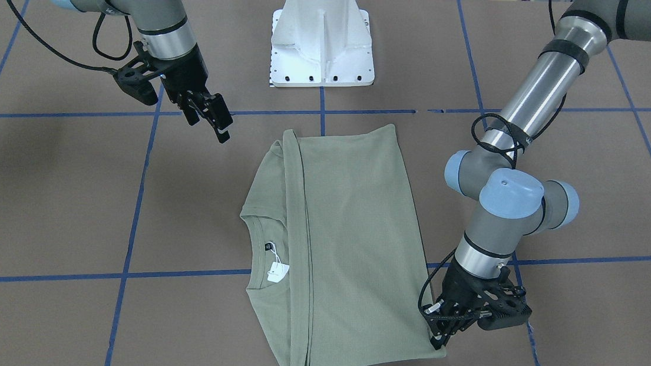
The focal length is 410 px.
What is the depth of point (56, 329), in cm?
76.1
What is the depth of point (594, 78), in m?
1.085
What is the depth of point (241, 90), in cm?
101.6
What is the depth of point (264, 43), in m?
1.080
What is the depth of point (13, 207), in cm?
85.6
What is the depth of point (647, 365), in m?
0.780
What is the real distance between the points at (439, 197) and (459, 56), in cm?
43.6
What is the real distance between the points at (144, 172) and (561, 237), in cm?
93.3
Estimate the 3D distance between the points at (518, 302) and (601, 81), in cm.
81.2
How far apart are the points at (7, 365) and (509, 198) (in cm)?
90.2
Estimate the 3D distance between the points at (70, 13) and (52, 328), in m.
0.849
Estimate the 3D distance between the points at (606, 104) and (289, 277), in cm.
92.3
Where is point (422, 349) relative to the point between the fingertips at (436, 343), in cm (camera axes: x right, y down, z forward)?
-1.8, 2.7, 5.0
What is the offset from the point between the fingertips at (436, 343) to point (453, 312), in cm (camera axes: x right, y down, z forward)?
1.3, -7.2, -7.2
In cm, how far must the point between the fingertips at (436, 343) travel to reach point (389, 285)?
14.7
